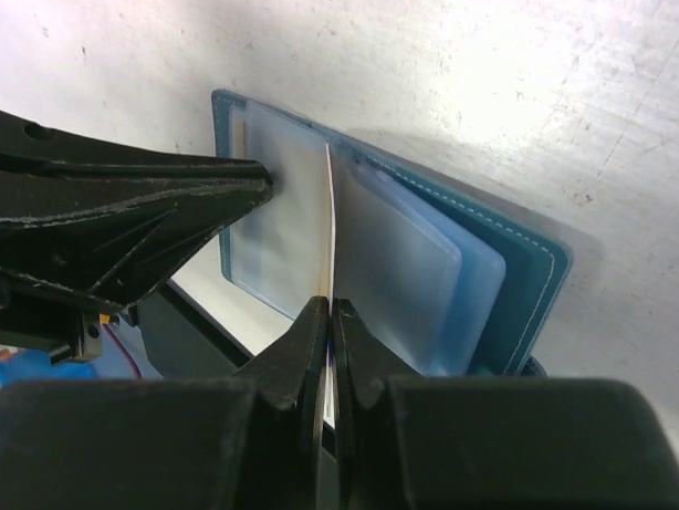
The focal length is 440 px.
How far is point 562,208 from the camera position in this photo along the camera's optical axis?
0.116m

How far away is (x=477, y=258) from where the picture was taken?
4.26 inches

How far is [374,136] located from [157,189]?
0.256ft

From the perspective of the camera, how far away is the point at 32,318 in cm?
16.2

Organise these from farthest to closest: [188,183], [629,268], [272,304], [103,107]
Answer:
[103,107], [272,304], [188,183], [629,268]

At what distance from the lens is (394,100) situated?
5.33 inches

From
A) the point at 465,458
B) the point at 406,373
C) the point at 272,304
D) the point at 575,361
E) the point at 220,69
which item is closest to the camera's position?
the point at 465,458

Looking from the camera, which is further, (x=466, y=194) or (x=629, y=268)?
(x=466, y=194)

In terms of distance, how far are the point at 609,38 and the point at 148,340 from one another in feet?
1.445

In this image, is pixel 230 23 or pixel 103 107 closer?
pixel 230 23

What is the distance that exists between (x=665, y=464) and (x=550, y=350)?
0.386 ft

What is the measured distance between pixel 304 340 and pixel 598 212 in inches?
3.19

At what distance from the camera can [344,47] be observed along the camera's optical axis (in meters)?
0.139

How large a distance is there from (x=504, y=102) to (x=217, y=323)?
25.9 centimetres

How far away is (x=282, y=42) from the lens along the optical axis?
15.5 cm

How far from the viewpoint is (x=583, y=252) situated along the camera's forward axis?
117mm

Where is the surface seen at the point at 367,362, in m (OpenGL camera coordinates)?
(0.006, -0.022, -0.088)

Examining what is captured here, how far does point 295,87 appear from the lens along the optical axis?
161 millimetres

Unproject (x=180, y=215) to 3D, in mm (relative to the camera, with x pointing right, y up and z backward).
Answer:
(-61, 15, -168)

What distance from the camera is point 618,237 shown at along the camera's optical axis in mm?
110

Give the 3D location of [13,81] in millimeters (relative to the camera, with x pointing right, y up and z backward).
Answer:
(-280, 149, -368)

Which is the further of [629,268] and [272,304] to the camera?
[272,304]

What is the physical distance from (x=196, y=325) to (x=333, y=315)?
0.234 metres
